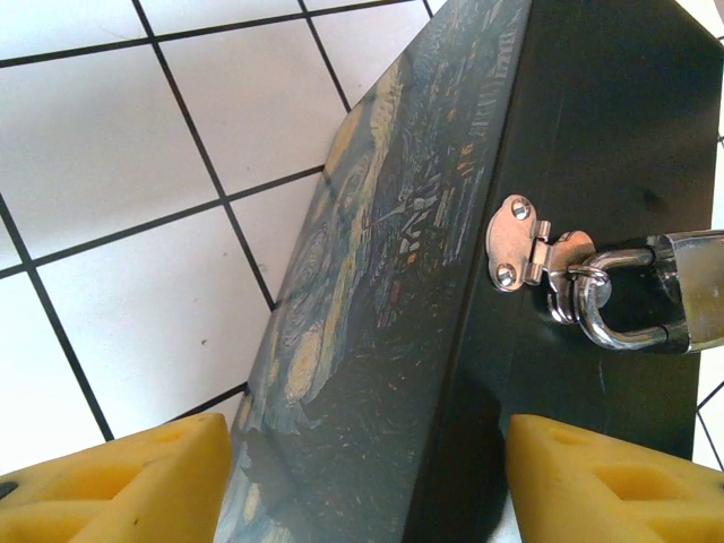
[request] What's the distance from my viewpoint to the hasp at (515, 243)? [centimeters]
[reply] About 10.0 cm.
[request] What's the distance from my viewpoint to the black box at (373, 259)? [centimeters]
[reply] About 14.5 cm.
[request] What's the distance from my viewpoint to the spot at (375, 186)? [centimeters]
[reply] About 17.2 cm.
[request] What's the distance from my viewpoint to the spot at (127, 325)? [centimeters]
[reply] About 22.7 cm.
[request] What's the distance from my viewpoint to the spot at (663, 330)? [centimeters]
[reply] About 10.7 cm.
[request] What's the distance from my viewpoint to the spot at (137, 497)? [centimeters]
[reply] About 6.1 cm.
